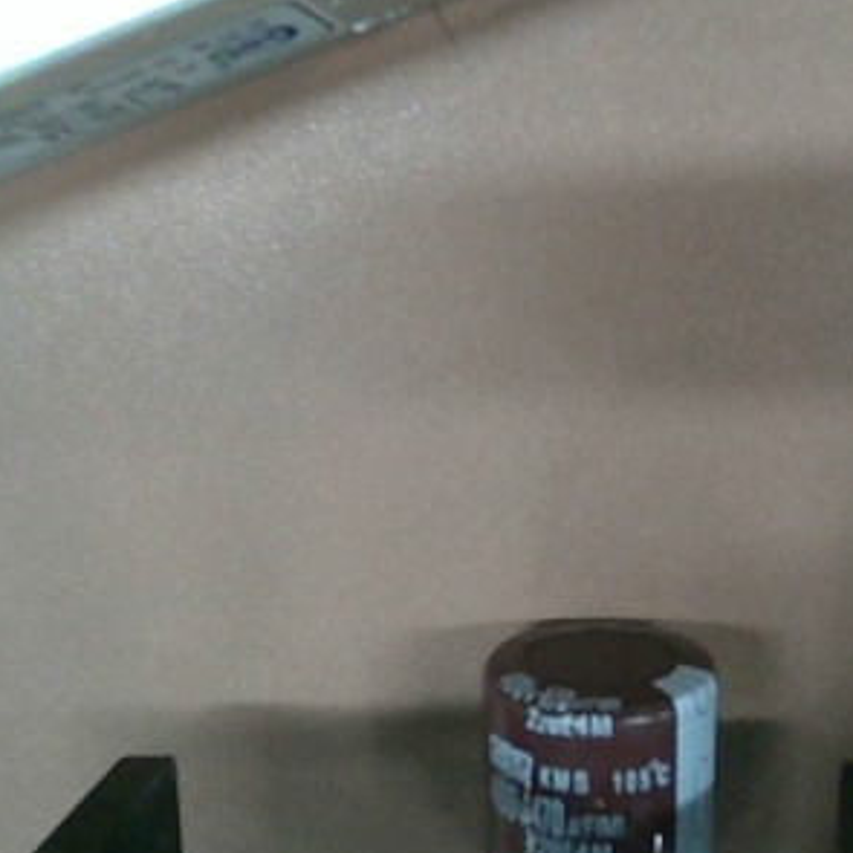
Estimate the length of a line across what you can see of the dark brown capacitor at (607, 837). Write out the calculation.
Physical size ≈ 2.7 cm
Edges: (487, 837), (712, 837)
Size in the image = 712 - 487 = 225 px
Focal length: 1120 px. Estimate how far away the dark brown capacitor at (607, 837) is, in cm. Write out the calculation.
Depth = focal length * physical size / size in the image = 1120 * 2.7 / 225 = 13.4 cm
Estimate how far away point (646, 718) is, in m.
0.13
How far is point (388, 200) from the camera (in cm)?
14.8
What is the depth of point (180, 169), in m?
0.15
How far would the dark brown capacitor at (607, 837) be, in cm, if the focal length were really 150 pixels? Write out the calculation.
Depth = focal length * physical size / size in the image = 150 * 2.7 / 225 = 1.8 cm
